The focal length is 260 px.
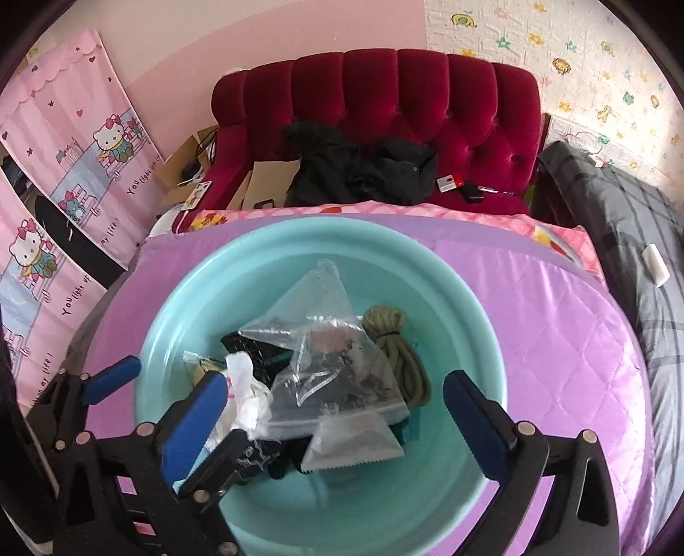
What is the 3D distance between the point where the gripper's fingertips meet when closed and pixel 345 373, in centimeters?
4.7

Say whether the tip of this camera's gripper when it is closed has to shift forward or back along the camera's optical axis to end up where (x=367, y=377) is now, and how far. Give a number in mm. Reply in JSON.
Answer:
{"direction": "forward", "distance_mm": 43}

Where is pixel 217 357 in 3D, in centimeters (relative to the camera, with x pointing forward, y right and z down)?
(23.6, -11.9, 6.0)

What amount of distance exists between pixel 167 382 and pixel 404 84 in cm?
96.9

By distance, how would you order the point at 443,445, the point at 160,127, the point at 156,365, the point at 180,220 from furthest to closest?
the point at 160,127 → the point at 180,220 → the point at 156,365 → the point at 443,445

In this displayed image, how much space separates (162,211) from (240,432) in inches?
59.75

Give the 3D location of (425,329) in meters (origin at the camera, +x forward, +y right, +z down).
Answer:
(0.192, 0.067, 0.025)

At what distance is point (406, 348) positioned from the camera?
0.192 m

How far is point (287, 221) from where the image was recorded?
0.696 ft

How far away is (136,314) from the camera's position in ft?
1.015

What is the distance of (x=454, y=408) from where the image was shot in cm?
9.6

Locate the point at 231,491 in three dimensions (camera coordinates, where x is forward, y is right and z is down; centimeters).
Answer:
(16.1, -8.8, 16.1)

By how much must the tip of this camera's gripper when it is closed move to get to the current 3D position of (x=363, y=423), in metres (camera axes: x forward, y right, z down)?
(0.035, 0.016, 0.050)

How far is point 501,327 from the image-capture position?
22.8cm

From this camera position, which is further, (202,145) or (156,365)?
(202,145)

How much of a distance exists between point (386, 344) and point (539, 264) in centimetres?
23.0

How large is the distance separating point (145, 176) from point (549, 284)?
5.294 feet

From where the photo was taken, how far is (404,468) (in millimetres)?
174

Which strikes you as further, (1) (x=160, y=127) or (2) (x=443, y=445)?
(1) (x=160, y=127)

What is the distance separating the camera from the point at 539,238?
29.1cm

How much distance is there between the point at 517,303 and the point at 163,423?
305 millimetres

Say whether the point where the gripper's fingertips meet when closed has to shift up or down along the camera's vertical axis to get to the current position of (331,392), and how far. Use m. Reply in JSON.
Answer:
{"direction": "down", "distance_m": 0.029}

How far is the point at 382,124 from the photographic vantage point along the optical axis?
745 millimetres

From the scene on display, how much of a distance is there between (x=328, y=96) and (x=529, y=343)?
0.906 m

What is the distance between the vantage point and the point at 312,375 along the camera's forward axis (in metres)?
0.173

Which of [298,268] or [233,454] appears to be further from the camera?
[298,268]

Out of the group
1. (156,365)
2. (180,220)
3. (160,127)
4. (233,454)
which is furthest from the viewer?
(160,127)
